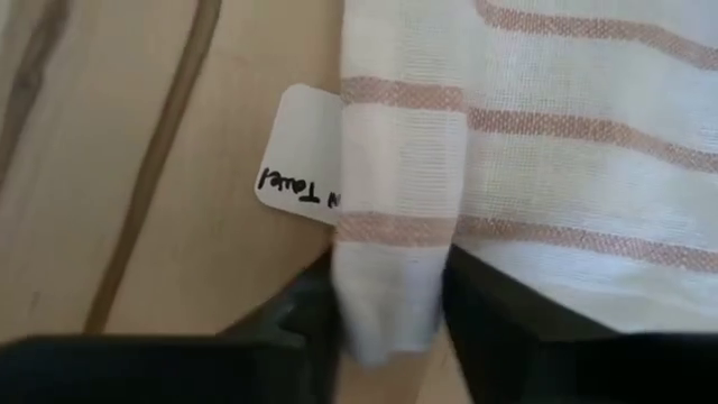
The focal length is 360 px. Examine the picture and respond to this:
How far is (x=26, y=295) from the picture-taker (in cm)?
8.3

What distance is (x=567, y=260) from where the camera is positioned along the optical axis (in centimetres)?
11.2

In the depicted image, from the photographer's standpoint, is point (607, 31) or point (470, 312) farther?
point (607, 31)

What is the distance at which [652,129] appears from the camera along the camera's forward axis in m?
0.12

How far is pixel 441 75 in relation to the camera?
0.10 metres

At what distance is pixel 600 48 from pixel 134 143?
0.446 feet

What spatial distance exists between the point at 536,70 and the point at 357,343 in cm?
9.5

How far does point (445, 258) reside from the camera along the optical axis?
0.09 meters

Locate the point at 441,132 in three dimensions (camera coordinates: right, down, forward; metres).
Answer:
(0.023, -0.019, 0.097)

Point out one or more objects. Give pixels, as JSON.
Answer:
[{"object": "white paper label", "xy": [297, 168]}]

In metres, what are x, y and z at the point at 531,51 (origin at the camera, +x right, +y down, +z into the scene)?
(0.053, -0.046, 0.109)

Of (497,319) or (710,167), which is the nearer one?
(497,319)

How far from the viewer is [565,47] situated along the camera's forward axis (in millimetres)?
110

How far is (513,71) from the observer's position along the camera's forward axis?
0.357ft

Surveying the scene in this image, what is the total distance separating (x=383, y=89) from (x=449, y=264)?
0.05 metres

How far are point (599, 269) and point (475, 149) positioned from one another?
0.06 m

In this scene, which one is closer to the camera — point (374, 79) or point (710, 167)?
point (374, 79)

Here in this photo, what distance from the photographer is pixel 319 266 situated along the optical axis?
86mm
